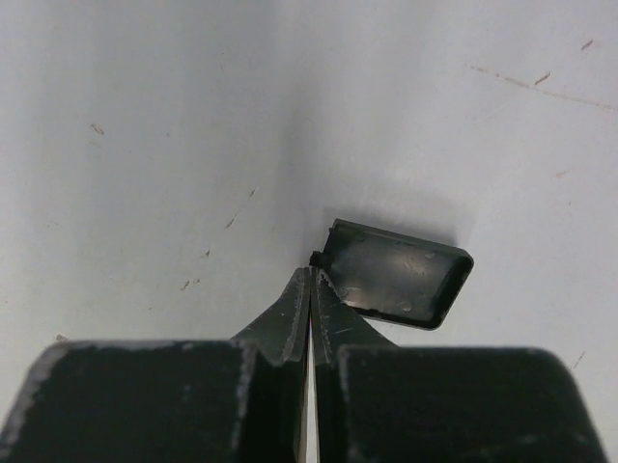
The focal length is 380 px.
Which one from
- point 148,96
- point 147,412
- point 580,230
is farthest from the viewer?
point 580,230

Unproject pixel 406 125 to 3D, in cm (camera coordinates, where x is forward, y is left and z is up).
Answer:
(13.9, -3.4, 4.0)

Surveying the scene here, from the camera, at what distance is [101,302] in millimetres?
149

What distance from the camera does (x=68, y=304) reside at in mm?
149

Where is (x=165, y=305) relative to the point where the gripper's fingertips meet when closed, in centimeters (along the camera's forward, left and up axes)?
(0.2, 5.8, -1.2)

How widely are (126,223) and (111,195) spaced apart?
0.011m

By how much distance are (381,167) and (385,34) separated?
0.046 metres

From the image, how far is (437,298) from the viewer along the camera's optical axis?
15.0cm

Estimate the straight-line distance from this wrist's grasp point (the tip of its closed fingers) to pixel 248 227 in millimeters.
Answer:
31

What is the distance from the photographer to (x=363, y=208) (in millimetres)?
146

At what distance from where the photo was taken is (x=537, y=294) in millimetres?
162

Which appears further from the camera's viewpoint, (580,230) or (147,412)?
(580,230)

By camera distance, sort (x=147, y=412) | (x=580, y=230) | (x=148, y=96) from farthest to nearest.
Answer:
(x=580, y=230) → (x=148, y=96) → (x=147, y=412)

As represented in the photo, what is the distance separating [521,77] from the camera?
137 mm

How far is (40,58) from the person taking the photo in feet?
0.408

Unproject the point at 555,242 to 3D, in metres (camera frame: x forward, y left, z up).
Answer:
(0.156, -0.101, -0.004)

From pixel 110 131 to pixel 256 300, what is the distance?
0.271ft

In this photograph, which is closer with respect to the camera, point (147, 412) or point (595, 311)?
point (147, 412)

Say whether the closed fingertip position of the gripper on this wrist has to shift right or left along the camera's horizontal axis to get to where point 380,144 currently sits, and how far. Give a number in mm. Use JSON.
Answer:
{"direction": "right", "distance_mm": 26}

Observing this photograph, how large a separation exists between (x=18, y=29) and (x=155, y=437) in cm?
14.9

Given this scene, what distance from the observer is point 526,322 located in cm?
16.6

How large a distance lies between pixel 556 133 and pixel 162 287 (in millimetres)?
165

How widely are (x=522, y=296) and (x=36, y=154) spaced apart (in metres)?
0.199

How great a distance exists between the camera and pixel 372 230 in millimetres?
145

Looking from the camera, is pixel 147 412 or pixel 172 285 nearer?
pixel 147 412

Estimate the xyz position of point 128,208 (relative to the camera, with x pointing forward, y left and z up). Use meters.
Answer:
(0.140, 0.069, 0.009)

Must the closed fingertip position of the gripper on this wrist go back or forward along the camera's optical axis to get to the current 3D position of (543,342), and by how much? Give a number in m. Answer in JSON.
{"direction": "forward", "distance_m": 0.020}
